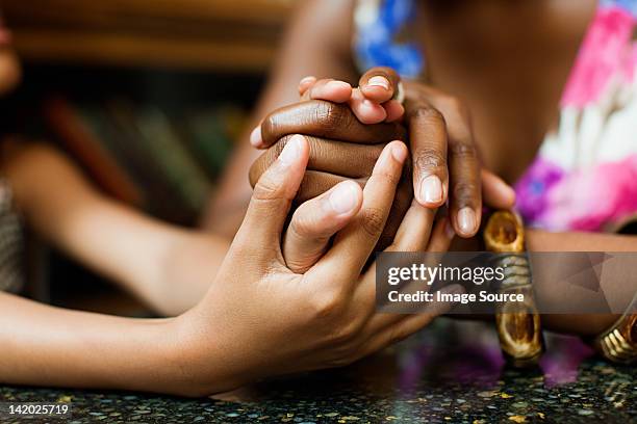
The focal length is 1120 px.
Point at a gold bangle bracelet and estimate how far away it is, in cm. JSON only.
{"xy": [514, 282], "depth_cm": 52.0}
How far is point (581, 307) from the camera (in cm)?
54.9
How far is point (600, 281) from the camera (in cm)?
54.3
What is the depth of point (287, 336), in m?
0.491
